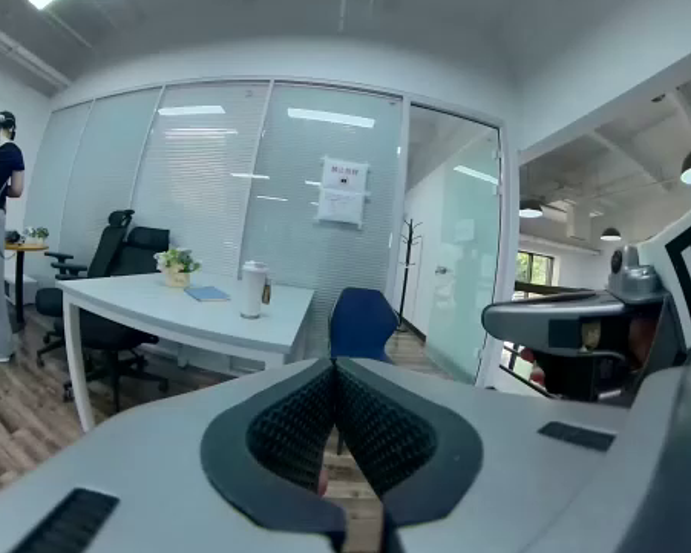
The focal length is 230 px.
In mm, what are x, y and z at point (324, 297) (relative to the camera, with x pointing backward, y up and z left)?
(-1692, -159, 156)

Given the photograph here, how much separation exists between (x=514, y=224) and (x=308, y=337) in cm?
195.1

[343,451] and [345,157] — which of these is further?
[345,157]

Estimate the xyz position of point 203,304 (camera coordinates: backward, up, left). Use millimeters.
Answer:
(-840, -122, 569)

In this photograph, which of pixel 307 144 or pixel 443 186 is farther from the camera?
pixel 443 186

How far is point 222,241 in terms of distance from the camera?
5.171ft

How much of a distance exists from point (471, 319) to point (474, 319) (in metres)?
0.040

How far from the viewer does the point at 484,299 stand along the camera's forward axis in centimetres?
191.8

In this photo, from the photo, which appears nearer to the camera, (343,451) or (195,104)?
(343,451)

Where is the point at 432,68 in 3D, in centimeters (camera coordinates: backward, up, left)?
(-158.2, 189.7, -84.8)

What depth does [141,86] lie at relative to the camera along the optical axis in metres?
1.346

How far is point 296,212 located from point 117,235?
145.2 cm

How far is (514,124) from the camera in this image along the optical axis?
5.539 feet

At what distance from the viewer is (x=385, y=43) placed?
5.015 ft

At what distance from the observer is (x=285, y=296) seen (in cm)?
127.2

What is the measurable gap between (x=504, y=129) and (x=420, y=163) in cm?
89.0

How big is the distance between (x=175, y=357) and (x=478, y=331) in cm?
269.0

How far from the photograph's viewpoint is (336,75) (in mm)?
1531

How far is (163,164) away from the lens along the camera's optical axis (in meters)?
1.481

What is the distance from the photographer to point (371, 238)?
1684 millimetres

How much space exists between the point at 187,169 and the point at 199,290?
1.192 meters
